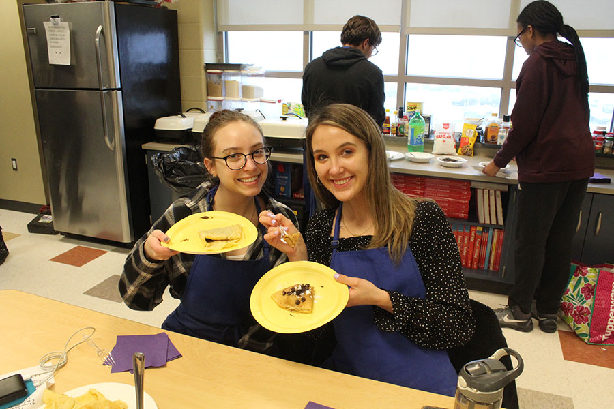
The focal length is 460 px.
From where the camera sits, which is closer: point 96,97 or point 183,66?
point 96,97

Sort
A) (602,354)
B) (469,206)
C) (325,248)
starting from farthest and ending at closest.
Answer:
(469,206) → (602,354) → (325,248)

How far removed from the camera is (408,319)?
1.20 m

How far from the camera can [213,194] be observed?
60.9 inches

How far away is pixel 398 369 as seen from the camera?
1255 millimetres

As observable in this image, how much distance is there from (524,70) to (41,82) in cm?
333

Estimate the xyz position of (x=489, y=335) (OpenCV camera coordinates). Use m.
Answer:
(0.49, 0.35, 1.21)

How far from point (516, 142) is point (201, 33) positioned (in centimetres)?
266

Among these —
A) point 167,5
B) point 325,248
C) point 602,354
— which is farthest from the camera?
point 167,5

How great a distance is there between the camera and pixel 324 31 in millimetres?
3680

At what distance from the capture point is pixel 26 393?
1.00 metres

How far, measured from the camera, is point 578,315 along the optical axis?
2535 mm

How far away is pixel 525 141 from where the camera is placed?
2426 millimetres

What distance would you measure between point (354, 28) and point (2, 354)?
249 cm

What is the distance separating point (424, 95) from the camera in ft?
11.9

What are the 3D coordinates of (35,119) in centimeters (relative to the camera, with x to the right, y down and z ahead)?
(-243, -76, 407)

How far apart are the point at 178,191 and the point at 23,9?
74.3 inches

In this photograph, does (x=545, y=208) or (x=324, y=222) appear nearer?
(x=324, y=222)

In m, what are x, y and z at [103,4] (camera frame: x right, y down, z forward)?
(-1.38, -1.36, 3.10)

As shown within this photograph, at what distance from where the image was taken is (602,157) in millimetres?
3061

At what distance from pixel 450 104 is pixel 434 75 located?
0.85 ft

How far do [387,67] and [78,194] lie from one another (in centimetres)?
267

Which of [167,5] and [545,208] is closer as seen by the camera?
[545,208]
